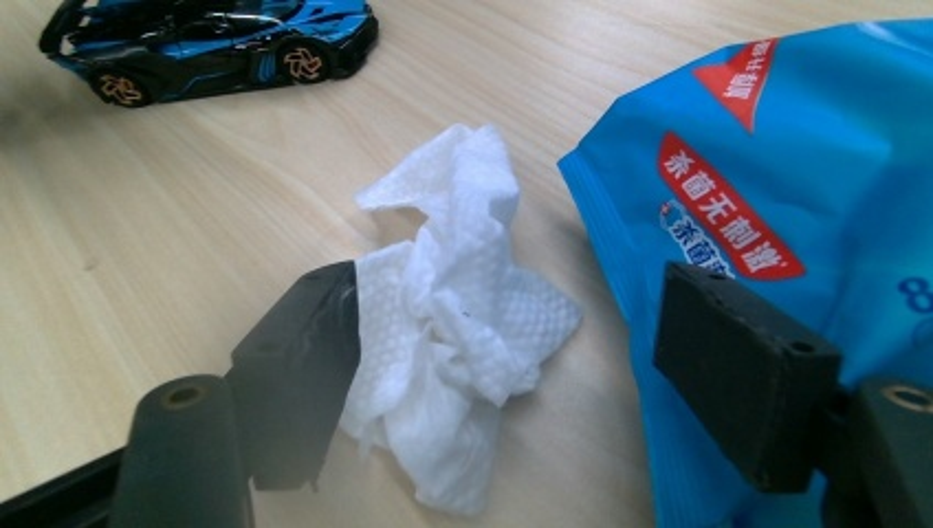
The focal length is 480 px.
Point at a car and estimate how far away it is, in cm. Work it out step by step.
Pixel: (152, 49)
Edges: (45, 53), (366, 53)
Size in pixels = 366 - 45 = 321 px
Actual size ~ 14.3 cm
Distance from the camera = focal length * actual size / size in pixels = 480 * 14.3 / 321 = 21.4 cm
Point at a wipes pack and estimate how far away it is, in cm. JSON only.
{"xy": [749, 170], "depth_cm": 10.9}
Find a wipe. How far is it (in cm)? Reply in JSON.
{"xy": [465, 320], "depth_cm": 12.0}
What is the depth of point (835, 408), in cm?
6.1
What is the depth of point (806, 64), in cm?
11.2
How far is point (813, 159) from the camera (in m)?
0.100
